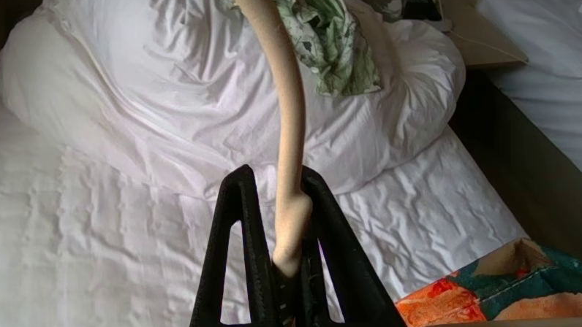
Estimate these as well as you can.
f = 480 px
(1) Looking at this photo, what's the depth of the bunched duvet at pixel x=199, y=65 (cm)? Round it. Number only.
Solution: 89
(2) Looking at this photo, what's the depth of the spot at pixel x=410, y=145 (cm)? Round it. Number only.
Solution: 114
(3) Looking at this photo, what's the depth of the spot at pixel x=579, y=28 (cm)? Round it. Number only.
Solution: 181
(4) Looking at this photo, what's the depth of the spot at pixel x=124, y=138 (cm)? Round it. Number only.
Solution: 100
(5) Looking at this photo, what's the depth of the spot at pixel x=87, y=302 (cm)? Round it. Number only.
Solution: 80
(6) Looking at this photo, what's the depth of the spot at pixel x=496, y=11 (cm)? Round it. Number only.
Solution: 200
